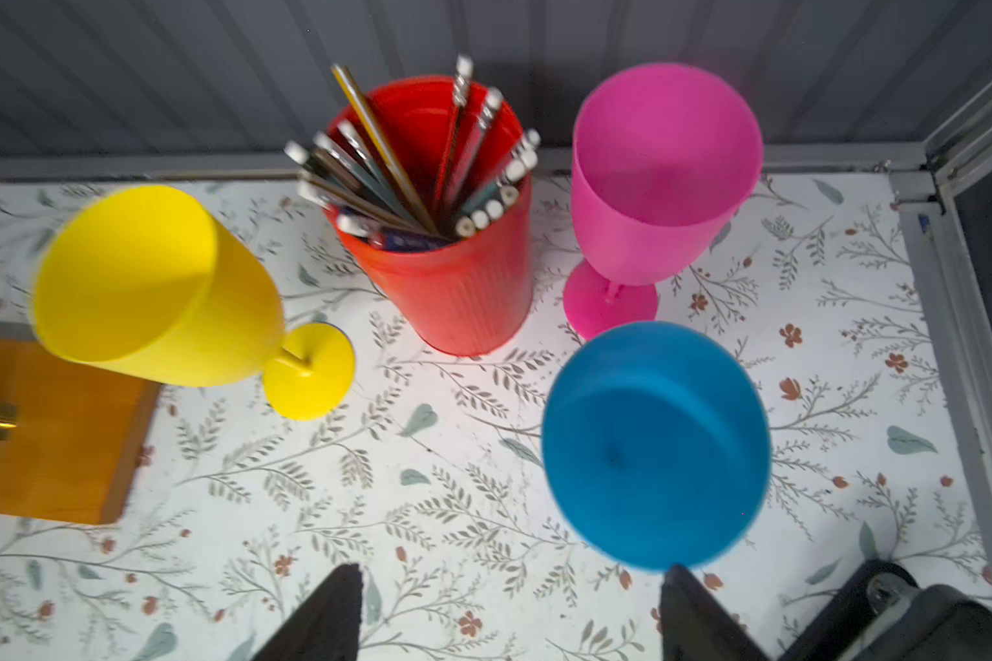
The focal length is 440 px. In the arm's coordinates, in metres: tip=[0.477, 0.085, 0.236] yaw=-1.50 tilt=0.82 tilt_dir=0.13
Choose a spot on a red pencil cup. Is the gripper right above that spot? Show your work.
Red pencil cup: at (462, 289)
Where the gripper would land: (526, 535)
Error right in the image ≈ -0.030 m
Error up in the image ≈ 0.120 m
Image right, in the arm's axes = (cos(yaw), sin(yaw)) = (cos(-1.50), sin(-1.50)) = (0.071, -0.997)
Image up, in the arm's axes = (-sin(yaw), cos(yaw)) = (0.997, 0.071)
Move = error right × image right + error up × image up = -0.030 × (0.071, -0.997) + 0.120 × (0.997, 0.071) = (0.118, 0.038) m
Goal = tip + move = (0.477, 0.085) + (0.118, 0.038) = (0.595, 0.123) m
Distance to move = √(0.118² + 0.038²) = 0.124 m
Lined up (within 0.02 m)? 0.124 ≥ 0.02, so no
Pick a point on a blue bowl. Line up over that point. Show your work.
Blue bowl: at (682, 434)
Where the gripper would land: (526, 535)
Error right in the image ≈ 0.077 m
Error up in the image ≈ 0.046 m
Image right, in the arm's axes = (cos(yaw), sin(yaw)) = (cos(-1.50), sin(-1.50)) = (0.071, -0.997)
Image up, in the arm's axes = (-sin(yaw), cos(yaw)) = (0.997, 0.071)
Move = error right × image right + error up × image up = 0.077 × (0.071, -0.997) + 0.046 × (0.997, 0.071) = (0.051, -0.074) m
Goal = tip + move = (0.477, 0.085) + (0.051, -0.074) = (0.528, 0.011) m
Distance to move = √(0.051² + (-0.074)²) = 0.090 m
Lined up to begin with (within 0.02 m)? 0.090 ≥ 0.02, so no
